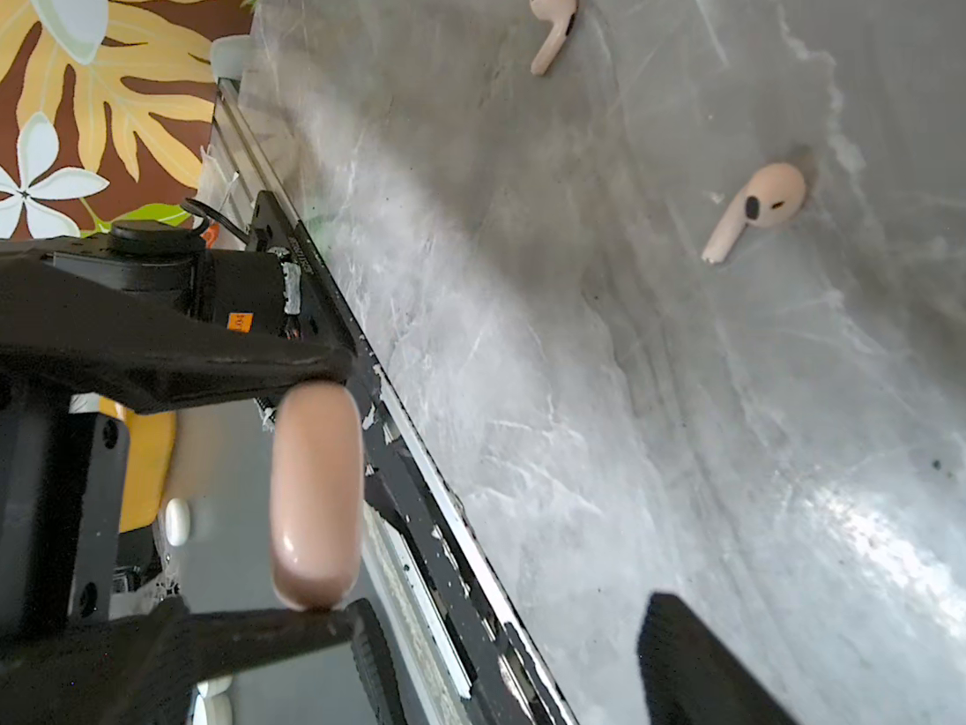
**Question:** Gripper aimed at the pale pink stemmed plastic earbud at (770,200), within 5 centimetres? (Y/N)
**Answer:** N

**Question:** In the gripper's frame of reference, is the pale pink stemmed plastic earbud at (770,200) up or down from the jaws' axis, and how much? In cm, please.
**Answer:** Shift 4.0 centimetres up.

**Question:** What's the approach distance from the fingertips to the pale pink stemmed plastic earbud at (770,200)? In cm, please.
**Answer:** About 8.3 centimetres, forward only.

